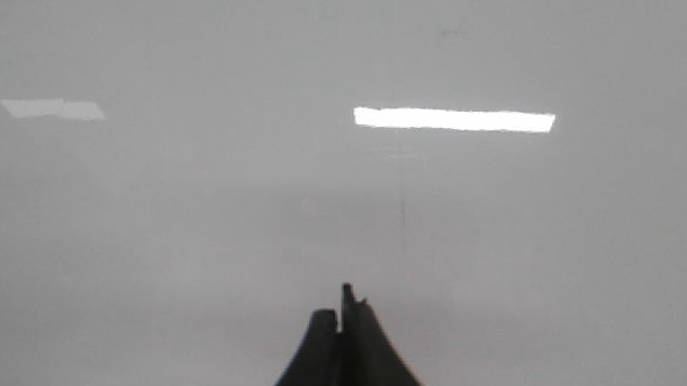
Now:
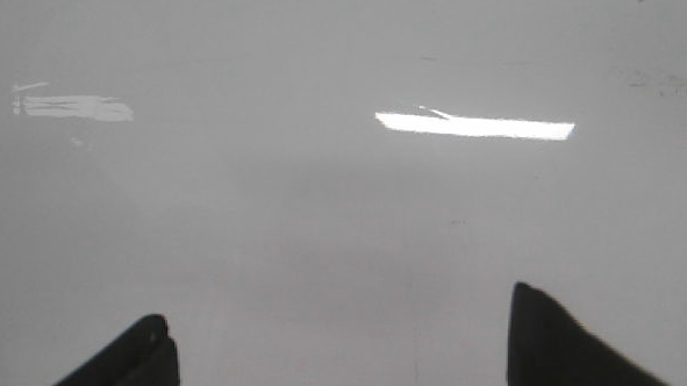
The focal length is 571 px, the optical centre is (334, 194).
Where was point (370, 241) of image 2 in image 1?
[343, 59]
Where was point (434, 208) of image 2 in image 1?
[417, 15]
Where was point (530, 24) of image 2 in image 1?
out of view
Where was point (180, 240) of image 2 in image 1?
[120, 72]
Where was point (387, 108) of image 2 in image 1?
out of view
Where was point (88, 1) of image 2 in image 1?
out of view
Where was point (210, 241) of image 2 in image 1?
[156, 72]
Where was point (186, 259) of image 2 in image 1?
[127, 95]
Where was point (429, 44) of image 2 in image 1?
out of view
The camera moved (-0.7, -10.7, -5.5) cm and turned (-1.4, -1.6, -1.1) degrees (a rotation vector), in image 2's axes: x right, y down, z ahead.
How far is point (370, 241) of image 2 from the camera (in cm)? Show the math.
Same point in image 1: (343, 59)
Lens distortion: small
With the camera's turn undone = (343, 59) rotated by (1.4, 1.6, 1.1) degrees = (362, 44)
Disparity in y = 44 - 241 = -197 px
Pixels from centre = 44 - 194 = -150 px
Depth = (focal length · move down - pixels from centre · move ahead) / disparity = (571 · (-10.7) - (-150) · (-5.5)) / (-197) = (-6109.7 - 825) / (-197) = -6934.7 / (-197) = 35.2 cm
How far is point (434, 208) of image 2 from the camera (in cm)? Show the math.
Same point in image 1: (417, 15)
Lens distortion: small
With the camera's turn undone = (417, 15) rotated by (1.4, 1.6, 1.1) degrees = (438, 1)
Disparity in y = 1 - 208 = -207 px
Pixels from centre = 1 - 194 = -193 px
Depth = (focal length · move down - pixels from centre · move ahead) / disparity = (571 · (-10.7) - (-193) · (-5.5)) / (-207) = (-6109.7 - 1061.5) / (-207) = -7171.2 / (-207) = 34.6 cm
